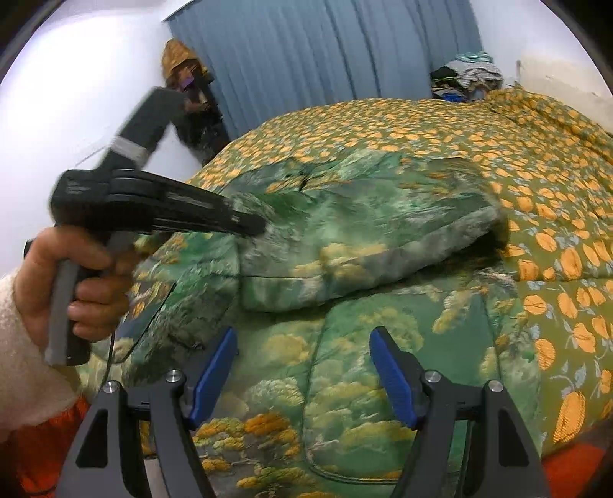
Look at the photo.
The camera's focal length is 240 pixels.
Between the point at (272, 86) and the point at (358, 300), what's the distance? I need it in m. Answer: 2.511
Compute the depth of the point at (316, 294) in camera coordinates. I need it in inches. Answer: 7.3
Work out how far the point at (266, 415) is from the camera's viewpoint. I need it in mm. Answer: 133
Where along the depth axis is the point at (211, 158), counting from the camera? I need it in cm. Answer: 221.9
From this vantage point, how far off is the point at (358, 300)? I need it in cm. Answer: 18.3
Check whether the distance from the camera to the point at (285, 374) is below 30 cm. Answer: yep
